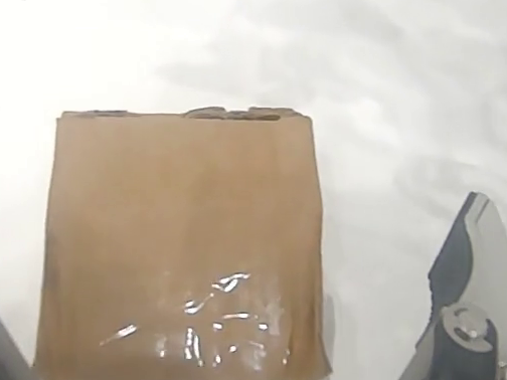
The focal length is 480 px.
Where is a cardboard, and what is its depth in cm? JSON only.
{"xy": [184, 227], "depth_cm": 13.4}
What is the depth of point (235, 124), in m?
0.148
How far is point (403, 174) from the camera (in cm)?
24.0
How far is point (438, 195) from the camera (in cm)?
23.6
